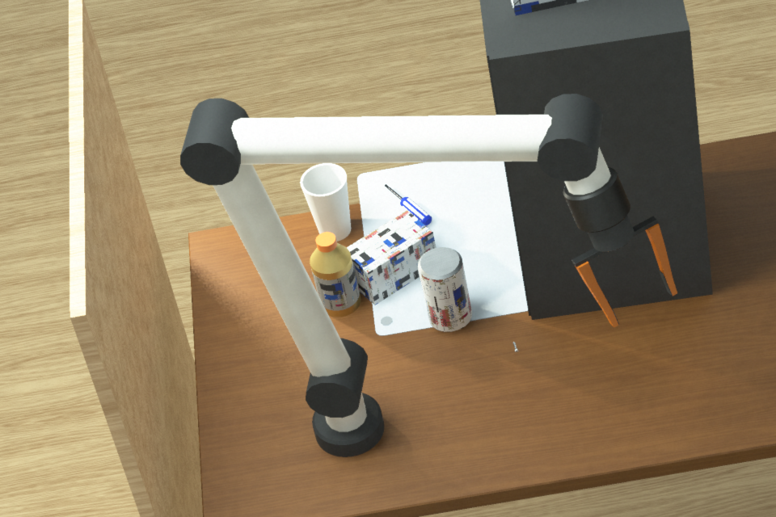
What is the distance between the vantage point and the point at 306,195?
3906 millimetres

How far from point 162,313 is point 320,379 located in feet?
1.580

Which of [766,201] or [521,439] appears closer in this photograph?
[521,439]

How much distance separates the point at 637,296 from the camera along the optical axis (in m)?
3.770

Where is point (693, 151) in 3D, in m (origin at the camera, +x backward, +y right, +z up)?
(-3.566, 0.426, 0.150)

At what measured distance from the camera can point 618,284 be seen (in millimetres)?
3750

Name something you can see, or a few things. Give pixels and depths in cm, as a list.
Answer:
- screwdriver (412, 208): 397.2 cm
- bottle (335, 276): 379.6 cm

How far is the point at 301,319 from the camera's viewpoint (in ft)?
11.446

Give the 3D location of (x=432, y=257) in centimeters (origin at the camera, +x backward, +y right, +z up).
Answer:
(-374.4, 6.6, 0.2)

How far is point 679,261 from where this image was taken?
372.1 centimetres

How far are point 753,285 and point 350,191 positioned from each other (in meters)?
1.587

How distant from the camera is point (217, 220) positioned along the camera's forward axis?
5227 millimetres

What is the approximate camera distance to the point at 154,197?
5304 millimetres

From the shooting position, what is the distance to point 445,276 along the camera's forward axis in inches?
146.28

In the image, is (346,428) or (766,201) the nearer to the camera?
(346,428)

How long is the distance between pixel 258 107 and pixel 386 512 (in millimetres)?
2000

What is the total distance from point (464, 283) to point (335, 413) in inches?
11.80
